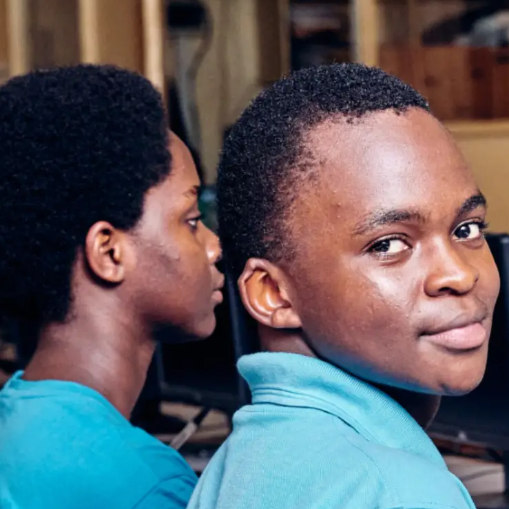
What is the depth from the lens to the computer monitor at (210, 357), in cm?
349.4
